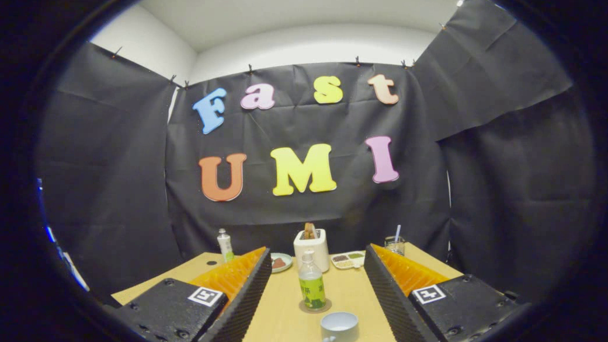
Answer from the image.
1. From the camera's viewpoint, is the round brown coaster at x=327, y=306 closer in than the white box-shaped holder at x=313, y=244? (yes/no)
yes
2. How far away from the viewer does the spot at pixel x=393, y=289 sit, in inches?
about 2.9 inches
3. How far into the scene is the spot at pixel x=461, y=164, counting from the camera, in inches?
about 32.4 inches
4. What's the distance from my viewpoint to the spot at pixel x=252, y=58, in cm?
about 127.3 centimetres
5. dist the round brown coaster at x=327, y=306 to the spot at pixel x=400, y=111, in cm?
about 122.9 centimetres
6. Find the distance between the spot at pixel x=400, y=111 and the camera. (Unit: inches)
about 41.1 inches
